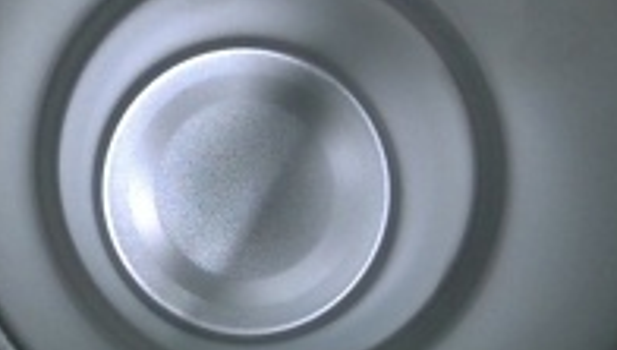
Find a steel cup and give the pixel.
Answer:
(247, 187)

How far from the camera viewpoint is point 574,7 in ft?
0.247

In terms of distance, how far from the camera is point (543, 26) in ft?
0.259

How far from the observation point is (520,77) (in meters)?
0.084

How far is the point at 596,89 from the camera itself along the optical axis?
3.01 inches

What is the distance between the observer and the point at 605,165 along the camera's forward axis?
0.076 metres

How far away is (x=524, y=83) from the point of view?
8.4 centimetres
